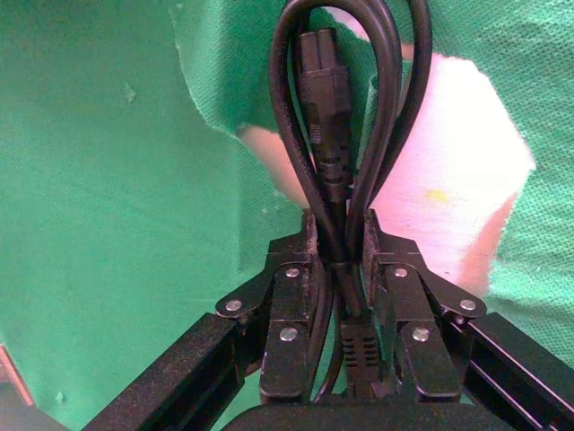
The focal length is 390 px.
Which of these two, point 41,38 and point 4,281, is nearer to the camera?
point 41,38

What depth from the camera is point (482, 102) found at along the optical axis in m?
0.141

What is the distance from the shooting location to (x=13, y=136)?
0.267 m

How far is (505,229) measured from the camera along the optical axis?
15.4 cm

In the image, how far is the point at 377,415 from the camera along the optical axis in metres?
0.068

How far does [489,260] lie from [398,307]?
0.269ft

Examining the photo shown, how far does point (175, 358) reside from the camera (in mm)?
93

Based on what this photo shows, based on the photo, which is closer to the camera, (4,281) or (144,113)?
(144,113)

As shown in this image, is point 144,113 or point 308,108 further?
point 144,113

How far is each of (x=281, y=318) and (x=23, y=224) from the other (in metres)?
0.279

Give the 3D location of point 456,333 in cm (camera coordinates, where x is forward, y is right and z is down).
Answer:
(10.4, 4.7, 3.3)

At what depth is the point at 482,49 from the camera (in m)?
0.135

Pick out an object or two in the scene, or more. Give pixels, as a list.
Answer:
- power cord (331, 135)

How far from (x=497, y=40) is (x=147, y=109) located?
16.7cm

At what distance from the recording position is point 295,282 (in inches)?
4.65

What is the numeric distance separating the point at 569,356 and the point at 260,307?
0.472ft

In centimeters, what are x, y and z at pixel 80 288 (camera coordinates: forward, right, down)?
(30.6, -15.6, 5.6)

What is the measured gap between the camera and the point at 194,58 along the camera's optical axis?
166mm
